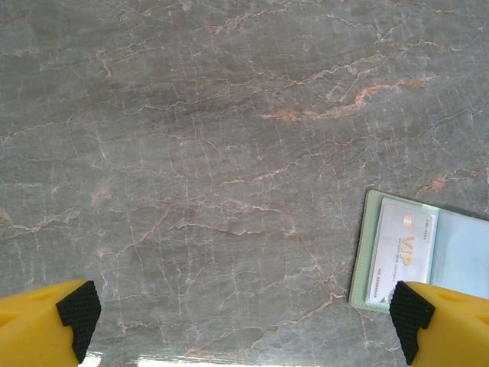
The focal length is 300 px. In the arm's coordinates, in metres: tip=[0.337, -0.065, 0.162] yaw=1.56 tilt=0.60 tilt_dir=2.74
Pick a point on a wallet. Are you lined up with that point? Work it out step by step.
Wallet: at (458, 252)
Where the gripper would land if lowered vertically: (200, 246)
Gap right in the image ~ 0.241 m
Gap up in the image ~ -0.015 m
Image right, in the arm's axes = (cos(yaw), sin(yaw)) = (cos(1.56), sin(1.56)) = (0.011, 1.000)
Image up, in the arm's axes = (-sin(yaw), cos(yaw)) = (-1.000, 0.011)
Move = gap right * image right + gap up * image up = 0.241 * (0.011, 1.000) + (-0.015) * (-1.000, 0.011) = (0.018, 0.241) m
Target = tip + move = (0.337, -0.065) + (0.018, 0.241) = (0.355, 0.176) m
Distance to move = sqrt(0.018**2 + 0.241**2) = 0.242 m
Lined up (within 0.02 m)? 0.242 >= 0.02, so no
